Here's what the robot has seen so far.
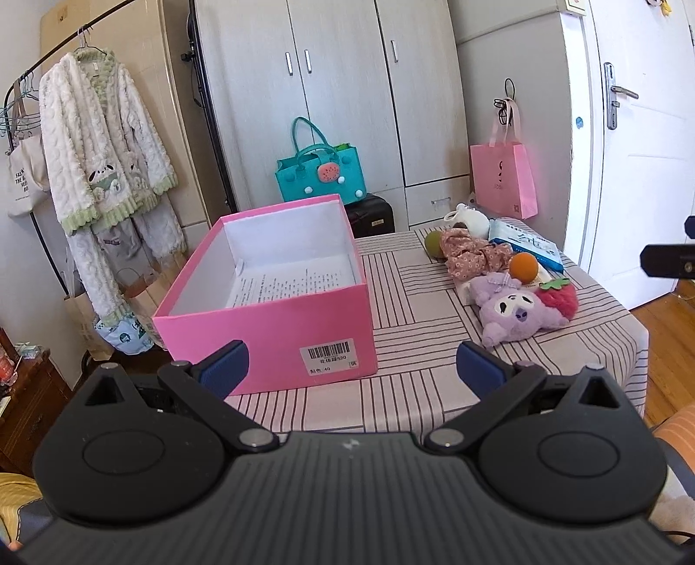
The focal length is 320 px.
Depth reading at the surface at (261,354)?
28.5cm
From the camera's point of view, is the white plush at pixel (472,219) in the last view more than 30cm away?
Yes
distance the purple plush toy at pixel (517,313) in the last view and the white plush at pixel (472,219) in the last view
19.7cm
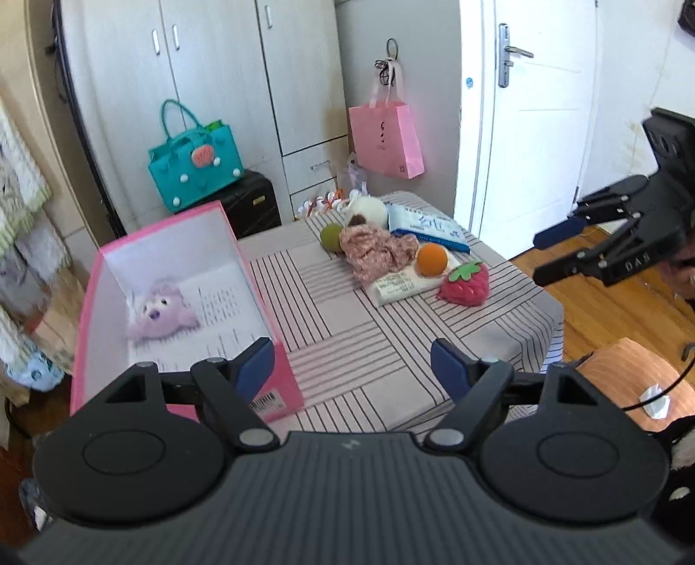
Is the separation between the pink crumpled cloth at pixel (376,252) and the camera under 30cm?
No
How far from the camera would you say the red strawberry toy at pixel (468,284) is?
37.1cm
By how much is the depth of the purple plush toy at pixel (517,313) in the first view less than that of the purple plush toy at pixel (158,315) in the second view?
5.2cm
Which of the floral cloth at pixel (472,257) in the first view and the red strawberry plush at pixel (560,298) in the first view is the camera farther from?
The floral cloth
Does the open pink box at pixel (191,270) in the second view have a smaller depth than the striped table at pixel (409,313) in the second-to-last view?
No
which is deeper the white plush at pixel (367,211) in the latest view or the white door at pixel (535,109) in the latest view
The white door
